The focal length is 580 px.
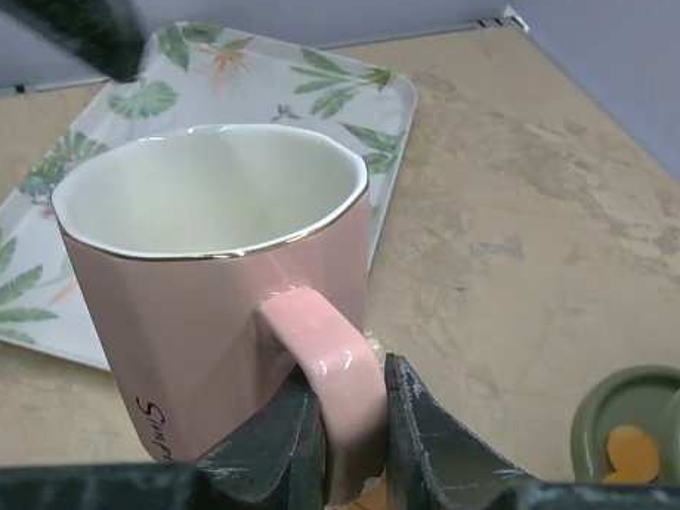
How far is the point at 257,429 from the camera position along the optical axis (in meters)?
0.094

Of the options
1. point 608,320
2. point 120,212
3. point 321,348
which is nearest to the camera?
point 321,348

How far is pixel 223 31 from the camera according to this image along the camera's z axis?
701mm

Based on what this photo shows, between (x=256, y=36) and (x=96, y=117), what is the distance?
0.216m

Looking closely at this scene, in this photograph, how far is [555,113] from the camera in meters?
0.702

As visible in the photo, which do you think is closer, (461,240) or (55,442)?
(55,442)

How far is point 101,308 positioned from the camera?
0.136m

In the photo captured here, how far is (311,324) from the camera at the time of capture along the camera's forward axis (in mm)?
120

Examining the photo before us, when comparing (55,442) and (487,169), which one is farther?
(487,169)

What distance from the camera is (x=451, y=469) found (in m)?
0.075

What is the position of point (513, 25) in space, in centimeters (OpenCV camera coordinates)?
(25.0, -32.8, 84.8)

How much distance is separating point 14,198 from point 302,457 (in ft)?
1.680

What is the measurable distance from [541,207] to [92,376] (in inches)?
17.44

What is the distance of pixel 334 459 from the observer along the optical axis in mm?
110

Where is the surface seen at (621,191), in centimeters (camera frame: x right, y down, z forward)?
(30.5, -6.9, 62.3)

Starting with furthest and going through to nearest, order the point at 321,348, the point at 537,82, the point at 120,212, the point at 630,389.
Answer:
the point at 537,82
the point at 630,389
the point at 120,212
the point at 321,348

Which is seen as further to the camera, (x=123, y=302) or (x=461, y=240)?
(x=461, y=240)

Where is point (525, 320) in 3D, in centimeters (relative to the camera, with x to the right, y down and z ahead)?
(16.1, 5.6, 49.5)

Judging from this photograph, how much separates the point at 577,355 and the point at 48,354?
41.3cm

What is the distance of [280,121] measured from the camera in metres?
0.621

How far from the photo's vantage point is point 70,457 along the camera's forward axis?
0.380 metres

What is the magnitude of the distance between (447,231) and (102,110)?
1.181ft

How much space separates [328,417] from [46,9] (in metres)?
0.097
